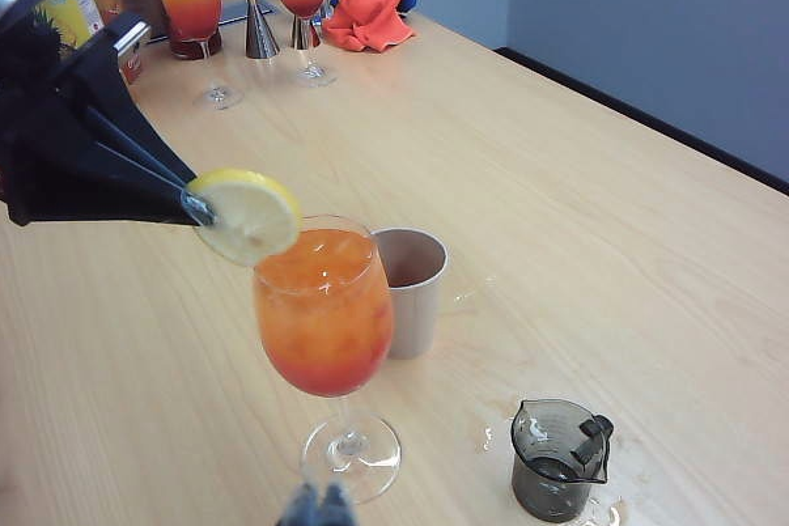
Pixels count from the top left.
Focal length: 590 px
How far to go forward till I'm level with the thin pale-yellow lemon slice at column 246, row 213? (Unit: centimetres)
18.1 centimetres
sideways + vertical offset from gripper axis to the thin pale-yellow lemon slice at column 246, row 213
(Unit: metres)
Left 0.055 metres; down 0.041 metres
